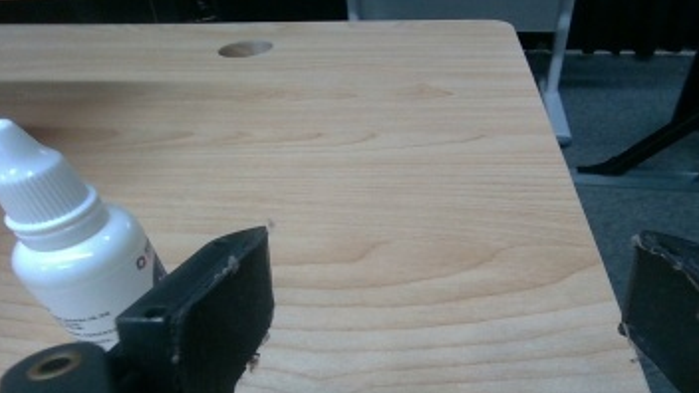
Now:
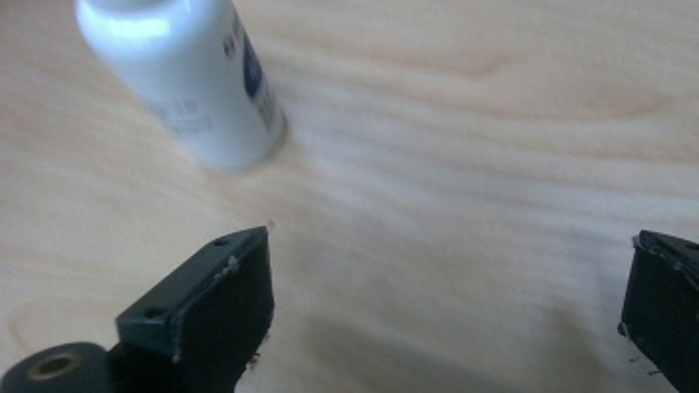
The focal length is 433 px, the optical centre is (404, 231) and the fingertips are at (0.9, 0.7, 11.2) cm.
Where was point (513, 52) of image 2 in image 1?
[378, 241]
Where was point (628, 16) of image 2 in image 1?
[457, 204]
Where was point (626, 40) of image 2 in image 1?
[459, 219]
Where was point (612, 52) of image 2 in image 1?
[451, 228]
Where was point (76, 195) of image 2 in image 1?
out of view
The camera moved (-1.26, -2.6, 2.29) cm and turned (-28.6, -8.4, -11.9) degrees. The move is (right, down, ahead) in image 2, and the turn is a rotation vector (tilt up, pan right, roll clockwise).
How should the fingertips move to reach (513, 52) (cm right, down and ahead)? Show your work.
In image 1: (378, 241)
Lens distortion: small
Corrected for the turn = (378, 241) rotated by (28.6, 8.4, 11.9) degrees = (466, 9)
Disparity in x = 466 − 513 = -47 px
Pixels from centre = 466 − 404 = 62 px
Depth = (focal length × move right − pixels from centre × move ahead) / disparity = (433 × (-1.26) − 62 × 2.29) / (-47) = (-545.58 − 141.98) / (-47) = -687.56 / (-47) = 14.6 cm
Right of the camera = (x − centre x) × depth / focal length = (513 − 404) × 14.6 / 433 = 3.7 cm
Down from the camera = (y − centre y) × depth / focal length = (52 − 231) × 14.6 / 433 = -6.0 cm
From the fingertips = (right, down, depth) − fingertips = (3.7, -6.0, 14.6) − (0.9, 0.7, 11.2) = (2.8, -6.7, 3.4) cm
Between the fingers? no
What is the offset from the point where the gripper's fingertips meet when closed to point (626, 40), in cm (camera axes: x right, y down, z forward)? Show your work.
In image 1: (459, 219)
Lens distortion: small
Corrected for the turn = (459, 219) rotated by (28.6, 8.4, 11.9) degrees = (567, -1)
Disparity in x = 567 − 626 = -59 px
Pixels from centre = 567 − 404 = 163 px
Depth = (focal length × move right − pixels from centre × move ahead) / disparity = (433 × (-1.26) − 163 × 2.29) / (-59) = (-545.58 − 373.27) / (-59) = -918.85 / (-59) = 15.6 cm
Right of the camera ≈ 8.1 cm
Down from the camera ≈ -7.0 cm
From the fingertips = (right, down, depth) − fingertips = (8.1, -7.0, 15.6) − (0.9, 0.7, 11.2) = (7.2, -7.7, 4.4) cm
Between the fingers? no
